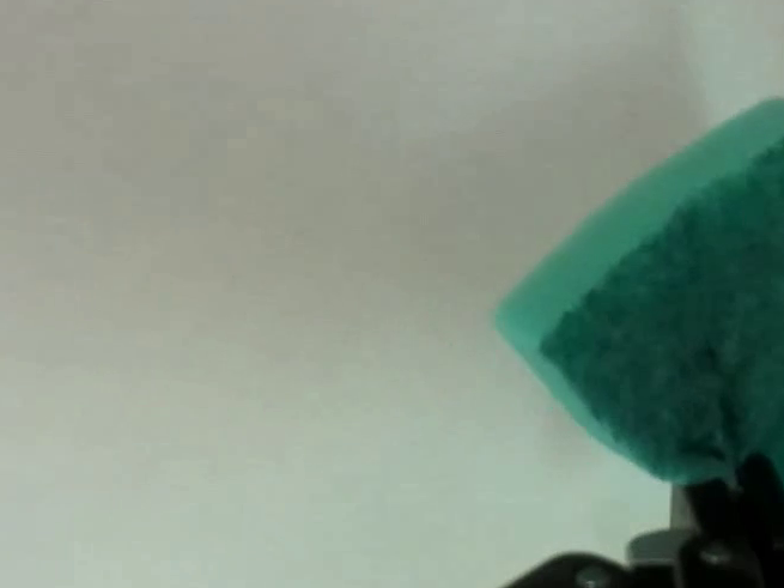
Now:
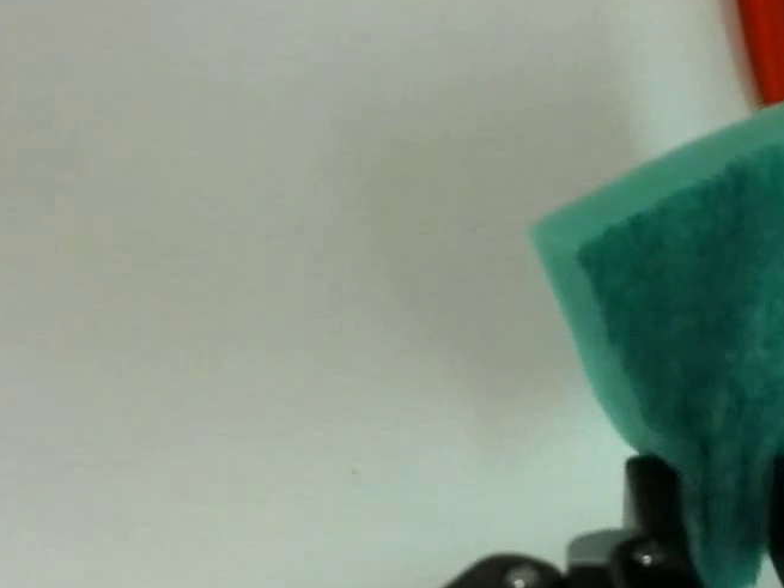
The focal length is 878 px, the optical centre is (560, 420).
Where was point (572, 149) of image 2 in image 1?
hidden
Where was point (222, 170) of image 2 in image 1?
[273, 351]
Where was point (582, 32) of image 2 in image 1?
hidden
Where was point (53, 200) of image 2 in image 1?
[99, 376]
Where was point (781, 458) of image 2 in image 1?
moved
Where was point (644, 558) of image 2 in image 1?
on the gripper
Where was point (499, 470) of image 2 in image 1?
out of view
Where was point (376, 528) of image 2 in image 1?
out of view
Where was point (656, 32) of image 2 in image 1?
hidden
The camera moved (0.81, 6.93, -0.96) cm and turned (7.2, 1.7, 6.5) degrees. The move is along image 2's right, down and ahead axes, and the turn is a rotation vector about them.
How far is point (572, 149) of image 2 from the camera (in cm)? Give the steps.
In image 1: hidden, so can't triangulate
Estimated depth ≈ 20.9 cm
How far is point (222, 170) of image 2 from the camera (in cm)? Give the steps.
In image 1: (273, 351)
Lens distortion: small
Corrected for the turn = (273, 351) rotated by (-7.2, -1.7, -6.5) degrees = (244, 496)
Disparity in y = 496 - 170 = 326 px
Pixels from centre = 496 - 420 = 76 px
Depth = (focal length * move down - pixels from centre * move ahead) / disparity = (878 * 6.93 - 76 * (-0.96)) / 326 = (6084.54 - (-72.96)) / 326 = 6157.5 / 326 = 18.9 cm
